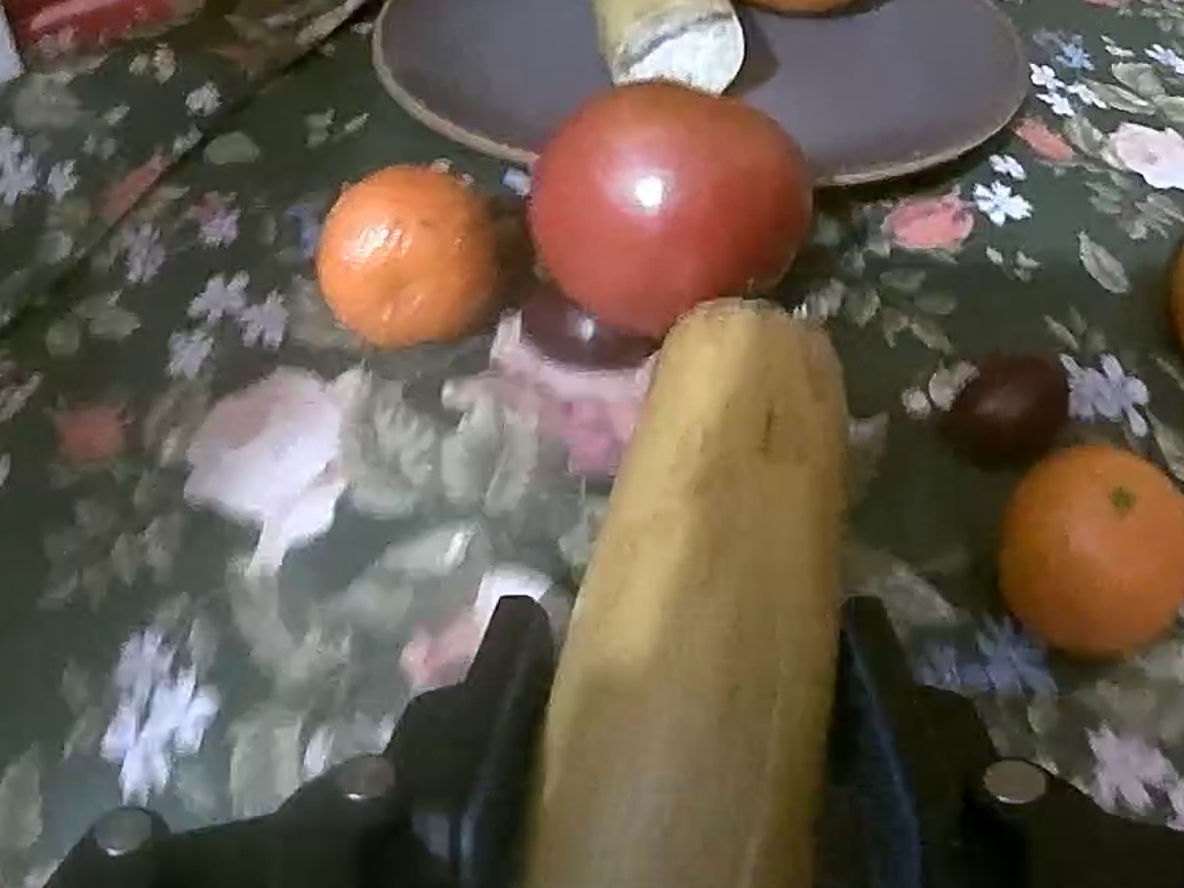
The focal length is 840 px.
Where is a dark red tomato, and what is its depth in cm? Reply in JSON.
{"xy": [669, 196], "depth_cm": 12.9}
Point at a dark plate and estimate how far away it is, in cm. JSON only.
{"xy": [904, 79], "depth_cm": 23.3}
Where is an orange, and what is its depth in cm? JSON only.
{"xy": [1093, 535], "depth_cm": 11.4}
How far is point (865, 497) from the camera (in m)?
0.149
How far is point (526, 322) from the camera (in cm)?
17.5
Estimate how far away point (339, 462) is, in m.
0.146
